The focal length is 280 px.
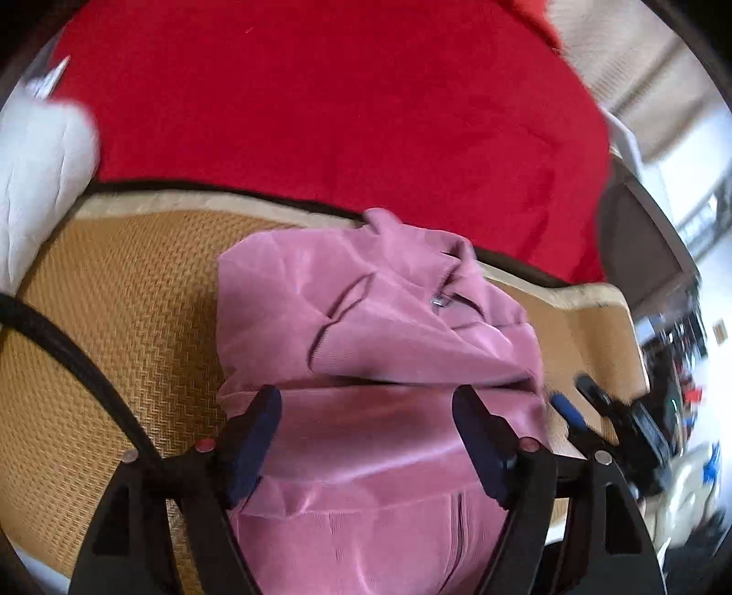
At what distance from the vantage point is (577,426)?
0.220m

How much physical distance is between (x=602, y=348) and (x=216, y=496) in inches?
29.80

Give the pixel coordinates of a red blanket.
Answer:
(343, 101)

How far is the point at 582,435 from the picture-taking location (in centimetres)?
20.8

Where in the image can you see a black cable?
(69, 348)

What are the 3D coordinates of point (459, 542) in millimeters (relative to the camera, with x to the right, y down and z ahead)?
(85, 212, 184)

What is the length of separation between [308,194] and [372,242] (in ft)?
0.474

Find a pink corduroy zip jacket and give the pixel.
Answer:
[375, 321]

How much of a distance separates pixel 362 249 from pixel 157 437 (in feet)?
0.871

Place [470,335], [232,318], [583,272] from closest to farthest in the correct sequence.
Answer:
[232,318], [470,335], [583,272]

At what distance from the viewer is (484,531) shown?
191 mm

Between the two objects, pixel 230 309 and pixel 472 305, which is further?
pixel 472 305

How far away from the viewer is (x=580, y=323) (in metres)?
0.540

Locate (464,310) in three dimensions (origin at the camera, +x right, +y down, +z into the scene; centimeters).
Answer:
(10.8, -0.2, 29.8)

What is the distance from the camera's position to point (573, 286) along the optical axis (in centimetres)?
59.4

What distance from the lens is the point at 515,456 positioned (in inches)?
2.72

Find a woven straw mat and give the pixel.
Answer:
(128,293)

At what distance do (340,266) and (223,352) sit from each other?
0.141 m

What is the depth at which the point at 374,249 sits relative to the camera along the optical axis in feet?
0.995

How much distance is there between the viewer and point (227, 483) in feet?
0.202

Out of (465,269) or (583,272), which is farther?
(583,272)
